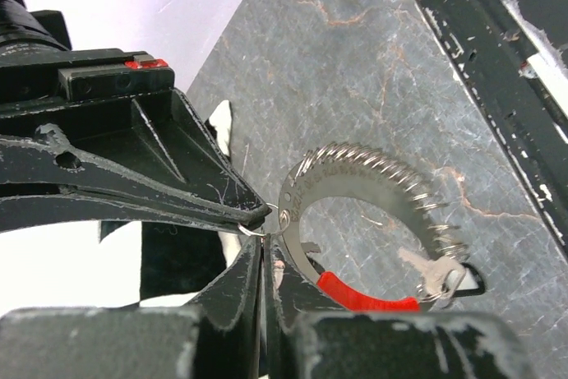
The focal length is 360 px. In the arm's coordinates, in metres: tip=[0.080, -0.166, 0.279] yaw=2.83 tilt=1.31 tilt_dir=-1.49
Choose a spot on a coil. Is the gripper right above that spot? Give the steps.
Coil: pixel (348, 152)
Spot straight below the gripper: (525, 257)
Offset right in the picture: about 0.006 m (as if seen from straight overhead; perspective puts the point's pixel left of the landing spot)
Offset up in the picture: about 0.048 m
Picture right, in the arm's axes = (cos(yaw), sin(yaw)) = (cos(2.83), sin(2.83)) = (-0.952, 0.307)
Picture up, in the arm's axes = (-sin(yaw), cos(yaw)) = (-0.307, -0.952)
Move = offset right * picture right + offset up * picture up = 0.006 * (-0.952, 0.307) + 0.048 * (-0.307, -0.952) = (-0.020, -0.044) m
Target = tip + move = (0.080, -0.166) + (-0.020, -0.044) = (0.060, -0.210) m
Length of the move = sqrt((-0.020)^2 + (-0.044)^2) = 0.048 m
Lined up (within 0.02 m)? 0.048 >= 0.02, so no
